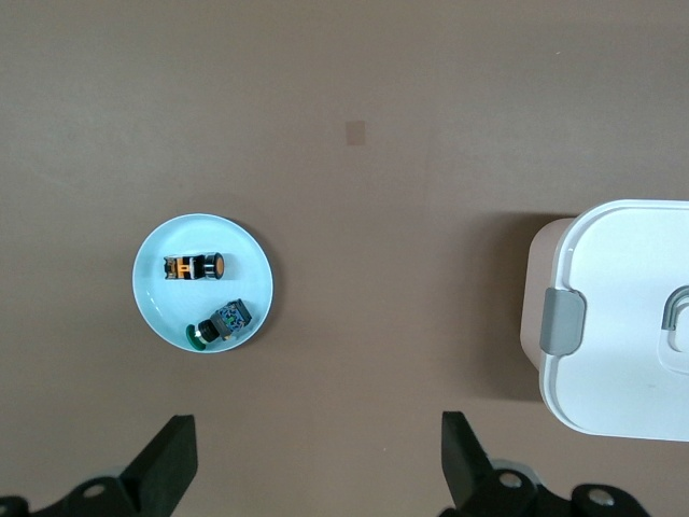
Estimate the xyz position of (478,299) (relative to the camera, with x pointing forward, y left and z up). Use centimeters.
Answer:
(55.1, -17.3, -4.9)

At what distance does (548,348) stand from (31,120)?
670 millimetres

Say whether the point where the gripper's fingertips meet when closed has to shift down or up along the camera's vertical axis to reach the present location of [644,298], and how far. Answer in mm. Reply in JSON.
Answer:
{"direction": "up", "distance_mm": 28}

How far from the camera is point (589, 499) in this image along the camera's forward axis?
0.309ft

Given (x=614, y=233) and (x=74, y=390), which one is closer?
(x=614, y=233)

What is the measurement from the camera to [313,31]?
0.508 metres

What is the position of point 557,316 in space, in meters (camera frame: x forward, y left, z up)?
(0.394, -0.199, -0.050)

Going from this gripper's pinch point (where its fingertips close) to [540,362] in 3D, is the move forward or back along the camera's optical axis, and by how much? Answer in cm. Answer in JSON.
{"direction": "forward", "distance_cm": 24.8}

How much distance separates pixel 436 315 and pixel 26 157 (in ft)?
1.893

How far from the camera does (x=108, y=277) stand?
562 millimetres

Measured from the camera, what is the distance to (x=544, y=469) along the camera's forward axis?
22.97 inches

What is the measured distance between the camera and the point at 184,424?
0.140 m

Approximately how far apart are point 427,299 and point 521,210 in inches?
6.51

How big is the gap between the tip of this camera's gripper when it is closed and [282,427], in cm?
46.1

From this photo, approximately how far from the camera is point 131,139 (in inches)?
21.01

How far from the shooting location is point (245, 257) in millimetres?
549

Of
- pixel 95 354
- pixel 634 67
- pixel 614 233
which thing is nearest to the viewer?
pixel 614 233

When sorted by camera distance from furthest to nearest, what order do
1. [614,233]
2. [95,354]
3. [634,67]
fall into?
[95,354], [634,67], [614,233]

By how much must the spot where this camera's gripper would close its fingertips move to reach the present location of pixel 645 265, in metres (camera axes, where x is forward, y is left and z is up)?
(0.226, -0.291, 0.060)

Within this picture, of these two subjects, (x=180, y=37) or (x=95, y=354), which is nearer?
(x=180, y=37)

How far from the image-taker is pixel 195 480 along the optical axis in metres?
0.603

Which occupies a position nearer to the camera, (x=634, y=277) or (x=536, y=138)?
(x=634, y=277)

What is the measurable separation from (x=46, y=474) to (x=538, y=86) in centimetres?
86.3

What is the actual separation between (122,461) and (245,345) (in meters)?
0.261

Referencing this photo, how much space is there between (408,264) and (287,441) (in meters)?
0.302

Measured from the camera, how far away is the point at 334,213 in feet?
1.770

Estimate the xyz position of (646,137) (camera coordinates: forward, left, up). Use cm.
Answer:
(51.4, -37.1, 15.6)
